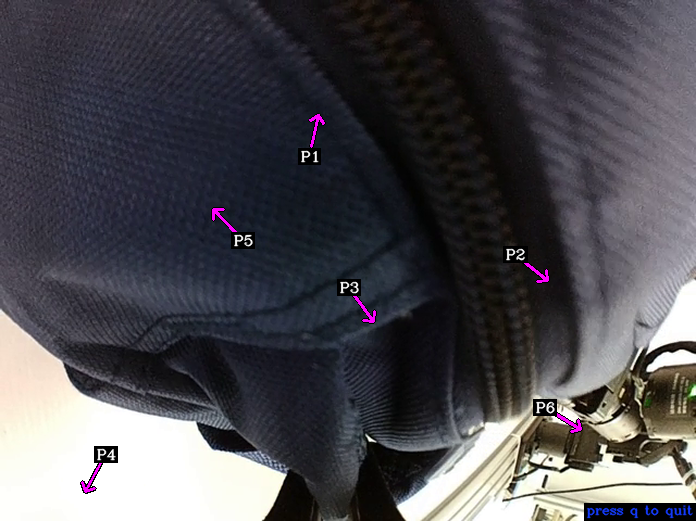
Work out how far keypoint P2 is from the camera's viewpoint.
Along the camera's viewing axis, keypoint P2 is 0.061 m out.

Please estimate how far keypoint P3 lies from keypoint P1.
The distance of keypoint P3 from keypoint P1 is about 0.036 m.

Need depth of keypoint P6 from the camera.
Keypoint P6 lies at roughly 0.491 m from the camera.

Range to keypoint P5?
The depth of keypoint P5 is 0.060 m.

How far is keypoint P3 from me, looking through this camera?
Measured from the camera, keypoint P3 is 0.065 m away.

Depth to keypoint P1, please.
The range from the camera to keypoint P1 is 0.054 m.

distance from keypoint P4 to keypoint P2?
The estimated distance from keypoint P2 to keypoint P4 is 0.183 m.

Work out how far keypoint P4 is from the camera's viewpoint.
Relative to the camera, keypoint P4 sits at a depth of 0.110 m.

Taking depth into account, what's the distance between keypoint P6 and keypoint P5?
From keypoint P6 to keypoint P5 it is 0.683 m.

